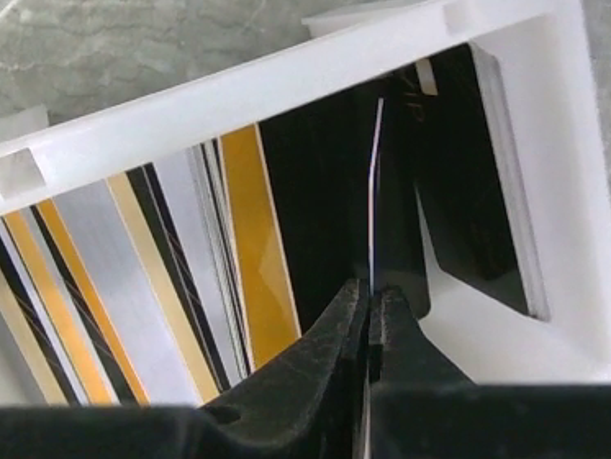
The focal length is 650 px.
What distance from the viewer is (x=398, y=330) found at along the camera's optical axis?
10.8cm

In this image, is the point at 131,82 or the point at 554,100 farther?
the point at 131,82

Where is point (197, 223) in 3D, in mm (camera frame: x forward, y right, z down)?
(187, -30, -2)

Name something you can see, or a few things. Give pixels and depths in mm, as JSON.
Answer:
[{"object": "thin plastic credit card", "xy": [377, 179], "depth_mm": 202}, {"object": "white slotted tray", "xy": [559, 140], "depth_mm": 156}]

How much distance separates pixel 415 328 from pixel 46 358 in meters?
0.114

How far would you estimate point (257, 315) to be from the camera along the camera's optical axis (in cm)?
19.4

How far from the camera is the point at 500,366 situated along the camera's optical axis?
0.645 feet

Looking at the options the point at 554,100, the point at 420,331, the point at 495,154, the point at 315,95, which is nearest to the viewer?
the point at 420,331

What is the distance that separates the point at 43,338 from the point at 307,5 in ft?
0.398

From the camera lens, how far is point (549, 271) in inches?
7.11

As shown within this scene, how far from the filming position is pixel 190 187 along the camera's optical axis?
0.602ft

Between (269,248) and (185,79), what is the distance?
0.181 ft

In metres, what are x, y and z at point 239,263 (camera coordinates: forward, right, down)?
(0.188, -0.018, 0.009)

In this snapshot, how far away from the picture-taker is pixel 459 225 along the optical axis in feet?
0.677

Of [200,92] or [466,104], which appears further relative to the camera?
[466,104]

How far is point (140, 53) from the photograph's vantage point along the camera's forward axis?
0.188 metres

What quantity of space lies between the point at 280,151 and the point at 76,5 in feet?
0.216

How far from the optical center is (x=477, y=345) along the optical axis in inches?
8.15
